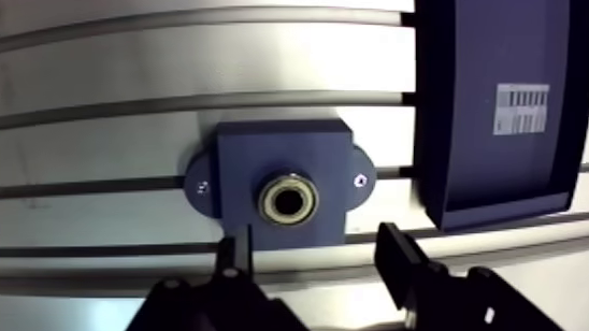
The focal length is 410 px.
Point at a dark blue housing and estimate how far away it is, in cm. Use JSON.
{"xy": [253, 153], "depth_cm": 22.2}
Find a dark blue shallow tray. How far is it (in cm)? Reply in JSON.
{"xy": [494, 109], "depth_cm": 23.2}
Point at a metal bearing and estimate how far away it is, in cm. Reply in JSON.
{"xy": [288, 199], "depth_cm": 23.4}
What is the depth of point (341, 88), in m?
0.23
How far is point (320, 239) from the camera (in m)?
0.25
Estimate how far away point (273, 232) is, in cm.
24.6
